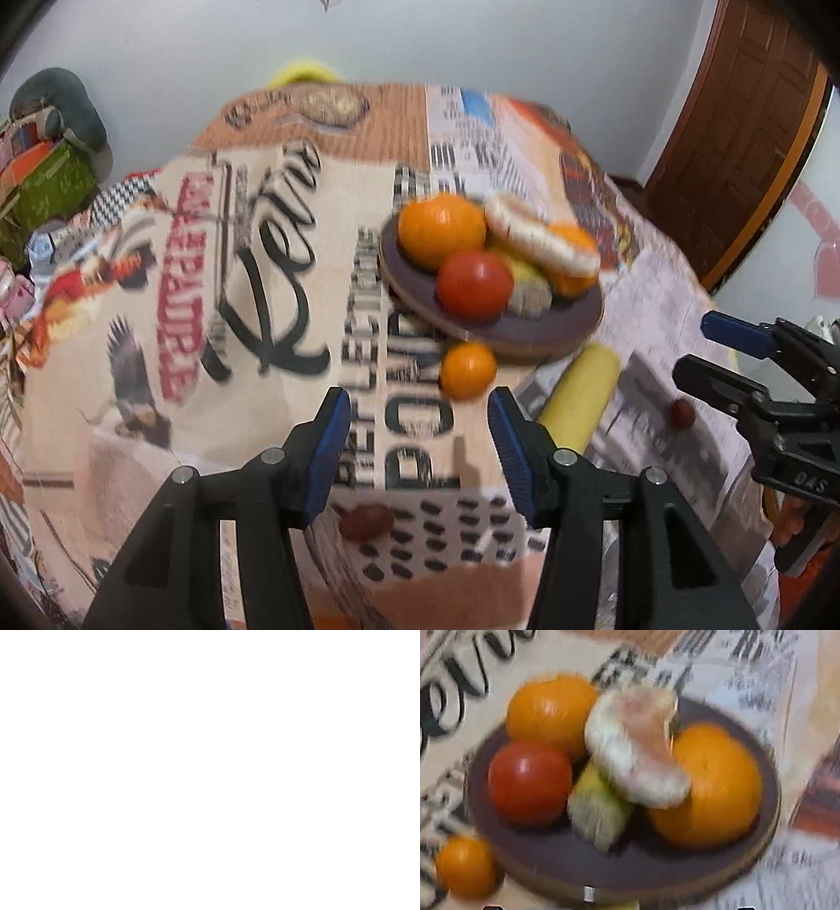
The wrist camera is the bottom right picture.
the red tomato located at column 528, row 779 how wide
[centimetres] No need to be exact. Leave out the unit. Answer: 5
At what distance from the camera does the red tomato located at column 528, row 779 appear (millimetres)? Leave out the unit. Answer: 226
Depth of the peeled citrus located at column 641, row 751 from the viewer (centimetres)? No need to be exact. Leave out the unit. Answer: 21
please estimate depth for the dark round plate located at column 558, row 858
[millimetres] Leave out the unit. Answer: 235
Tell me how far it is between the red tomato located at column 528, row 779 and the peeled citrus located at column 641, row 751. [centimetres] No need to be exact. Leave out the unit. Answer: 6
